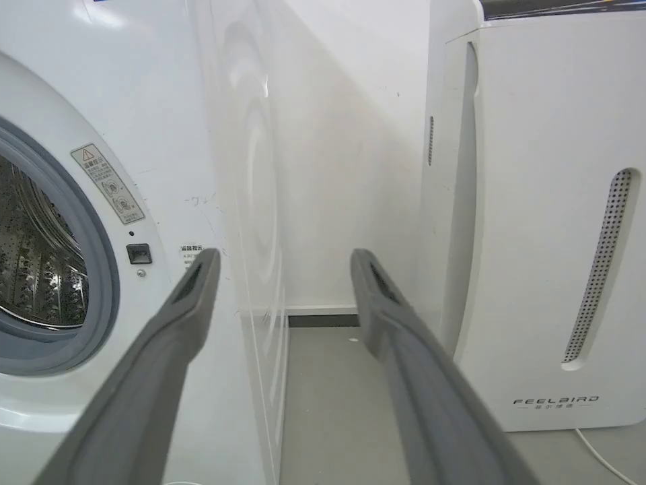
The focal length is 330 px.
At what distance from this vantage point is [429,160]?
58.4 centimetres

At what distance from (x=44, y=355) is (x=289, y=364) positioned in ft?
1.807

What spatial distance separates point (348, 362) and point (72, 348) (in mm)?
624

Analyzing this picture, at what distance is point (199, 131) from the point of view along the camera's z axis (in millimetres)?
256

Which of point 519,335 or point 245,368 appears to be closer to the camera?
point 245,368

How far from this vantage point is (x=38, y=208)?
0.656m

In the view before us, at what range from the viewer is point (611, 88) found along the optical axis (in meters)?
0.409

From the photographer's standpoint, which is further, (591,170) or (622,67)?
(591,170)

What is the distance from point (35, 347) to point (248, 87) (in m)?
0.465

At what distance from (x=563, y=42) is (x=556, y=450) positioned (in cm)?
66.7

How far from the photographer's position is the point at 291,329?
0.948 meters

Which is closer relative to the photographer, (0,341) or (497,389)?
(0,341)

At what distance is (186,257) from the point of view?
0.978 ft

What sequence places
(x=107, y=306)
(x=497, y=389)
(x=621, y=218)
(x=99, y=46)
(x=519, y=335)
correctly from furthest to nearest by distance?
1. (x=497, y=389)
2. (x=519, y=335)
3. (x=621, y=218)
4. (x=107, y=306)
5. (x=99, y=46)

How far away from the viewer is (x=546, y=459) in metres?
0.620

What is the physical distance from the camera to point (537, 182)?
45.2cm

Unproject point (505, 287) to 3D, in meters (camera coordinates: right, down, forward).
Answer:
(0.259, 0.065, 0.506)

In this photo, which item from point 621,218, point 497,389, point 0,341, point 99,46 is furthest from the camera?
point 497,389

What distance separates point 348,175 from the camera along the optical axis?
0.799 metres

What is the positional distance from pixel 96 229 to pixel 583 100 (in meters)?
0.564

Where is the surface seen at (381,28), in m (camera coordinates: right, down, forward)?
(0.121, -0.444, 0.695)

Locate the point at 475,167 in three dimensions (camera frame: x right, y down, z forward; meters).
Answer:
(0.202, -0.101, 0.469)

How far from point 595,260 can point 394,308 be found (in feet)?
1.829
